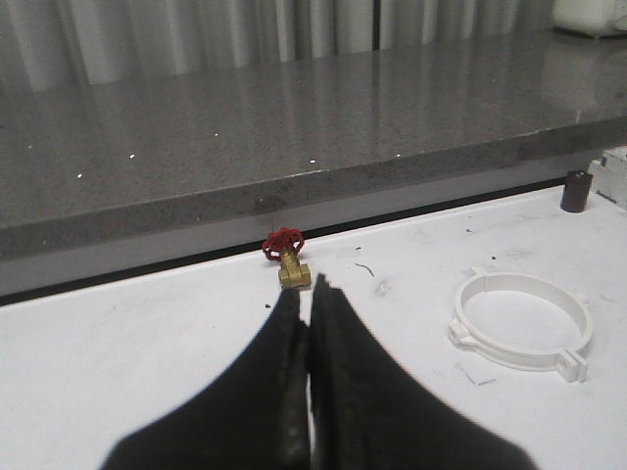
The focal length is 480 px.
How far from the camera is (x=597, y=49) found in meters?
1.042

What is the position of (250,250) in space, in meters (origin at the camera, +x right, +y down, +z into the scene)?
(-0.084, 0.049, 0.633)

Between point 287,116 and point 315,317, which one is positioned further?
point 287,116

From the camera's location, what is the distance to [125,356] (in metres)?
0.472

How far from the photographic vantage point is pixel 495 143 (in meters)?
0.640

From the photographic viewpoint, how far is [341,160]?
24.29 inches

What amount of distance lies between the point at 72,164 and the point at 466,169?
541 millimetres

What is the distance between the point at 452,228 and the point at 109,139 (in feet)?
1.734

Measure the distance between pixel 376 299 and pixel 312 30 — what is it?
832 mm

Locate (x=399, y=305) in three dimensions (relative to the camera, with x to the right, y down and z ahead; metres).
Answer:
(0.090, 0.098, 0.509)

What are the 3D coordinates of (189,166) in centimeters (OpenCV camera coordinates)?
(-16.4, -6.1, 63.4)

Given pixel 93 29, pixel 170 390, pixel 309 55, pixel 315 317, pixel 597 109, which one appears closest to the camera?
pixel 315 317

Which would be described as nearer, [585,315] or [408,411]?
[408,411]

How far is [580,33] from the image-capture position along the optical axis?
114.9 cm

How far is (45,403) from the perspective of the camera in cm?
42.8

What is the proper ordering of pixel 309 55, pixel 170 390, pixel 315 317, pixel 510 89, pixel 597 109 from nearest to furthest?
pixel 315 317 < pixel 170 390 < pixel 597 109 < pixel 510 89 < pixel 309 55

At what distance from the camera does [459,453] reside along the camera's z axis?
0.059m

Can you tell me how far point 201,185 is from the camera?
0.580 meters

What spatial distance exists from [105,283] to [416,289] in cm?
36.9

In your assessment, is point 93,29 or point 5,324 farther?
point 93,29

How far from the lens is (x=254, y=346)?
0.304ft

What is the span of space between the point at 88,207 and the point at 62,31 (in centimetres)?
69.0

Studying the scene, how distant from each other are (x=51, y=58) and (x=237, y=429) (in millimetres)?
1186
